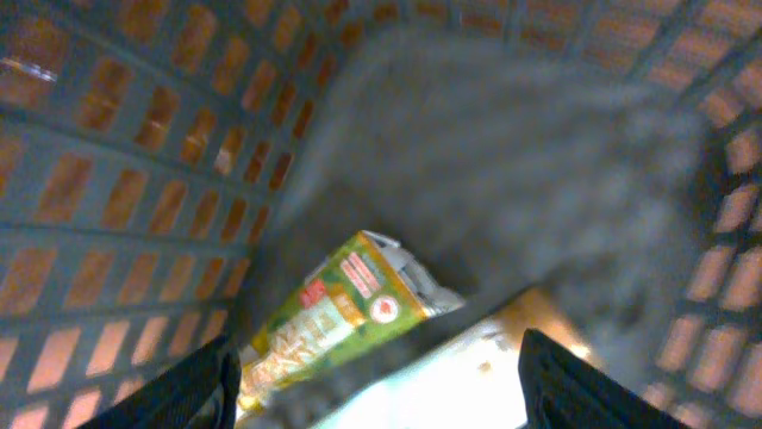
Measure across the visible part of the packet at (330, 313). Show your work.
Real size ~ 5.0 cm
Edges: (310, 275), (353, 358)
Size in the image = sqrt((353 - 310)**2 + (358 - 275)**2) = 93 px
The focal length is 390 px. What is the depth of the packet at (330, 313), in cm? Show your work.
Distance = focal length * real size / size in the image = 390 * 5.0 / 93 = 21.0 cm
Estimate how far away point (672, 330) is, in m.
0.185
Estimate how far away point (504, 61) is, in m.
0.234
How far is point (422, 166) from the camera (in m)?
0.241
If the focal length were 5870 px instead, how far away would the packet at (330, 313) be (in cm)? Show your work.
Distance = focal length * real size / size in the image = 5870 * 5.0 / 93 = 315.6 cm
